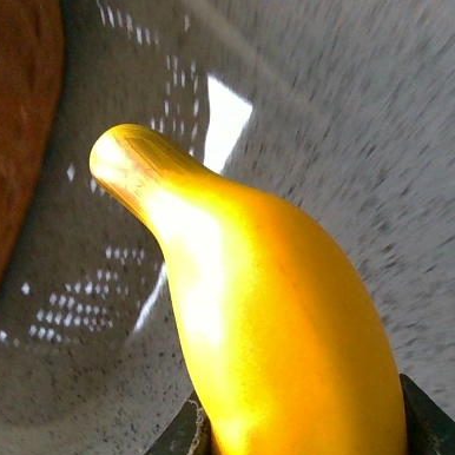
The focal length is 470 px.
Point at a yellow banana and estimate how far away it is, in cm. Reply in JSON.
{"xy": [288, 353], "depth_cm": 7.1}
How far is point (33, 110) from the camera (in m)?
0.20
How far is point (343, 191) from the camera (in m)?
0.16
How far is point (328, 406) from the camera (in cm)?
6.9
